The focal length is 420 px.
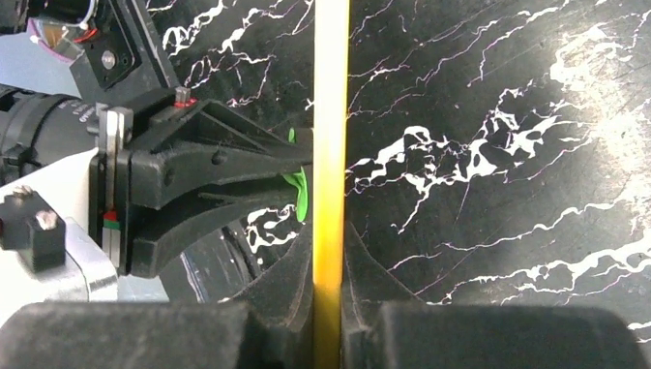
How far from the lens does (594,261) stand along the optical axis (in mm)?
290

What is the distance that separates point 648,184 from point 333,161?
27.8 cm

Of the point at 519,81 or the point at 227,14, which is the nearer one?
the point at 519,81

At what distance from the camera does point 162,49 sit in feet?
1.439

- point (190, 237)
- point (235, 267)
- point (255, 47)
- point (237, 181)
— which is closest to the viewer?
point (190, 237)

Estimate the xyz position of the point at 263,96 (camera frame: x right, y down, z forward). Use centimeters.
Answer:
(-5.8, -8.2, 39.1)

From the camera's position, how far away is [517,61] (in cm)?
28.8

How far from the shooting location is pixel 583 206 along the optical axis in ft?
0.939

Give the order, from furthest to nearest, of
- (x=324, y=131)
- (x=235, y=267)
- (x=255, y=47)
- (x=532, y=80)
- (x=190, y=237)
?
(x=235, y=267), (x=255, y=47), (x=532, y=80), (x=190, y=237), (x=324, y=131)

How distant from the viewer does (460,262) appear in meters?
0.335

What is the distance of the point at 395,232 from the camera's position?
356 mm

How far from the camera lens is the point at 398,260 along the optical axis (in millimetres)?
360

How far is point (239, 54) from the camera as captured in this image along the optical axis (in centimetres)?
39.5

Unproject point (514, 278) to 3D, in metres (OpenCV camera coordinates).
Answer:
(0.144, 0.072, 0.318)

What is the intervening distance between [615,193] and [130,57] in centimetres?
46.8

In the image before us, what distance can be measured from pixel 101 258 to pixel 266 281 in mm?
72

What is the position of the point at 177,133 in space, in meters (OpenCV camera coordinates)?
(-0.071, -0.024, 0.200)

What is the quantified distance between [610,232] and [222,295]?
37.2 centimetres

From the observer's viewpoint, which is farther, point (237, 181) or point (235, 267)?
point (235, 267)

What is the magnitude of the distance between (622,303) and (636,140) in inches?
4.46

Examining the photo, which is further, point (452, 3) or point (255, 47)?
point (255, 47)

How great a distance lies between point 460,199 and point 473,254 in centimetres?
4.5

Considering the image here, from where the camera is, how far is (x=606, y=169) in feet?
0.904
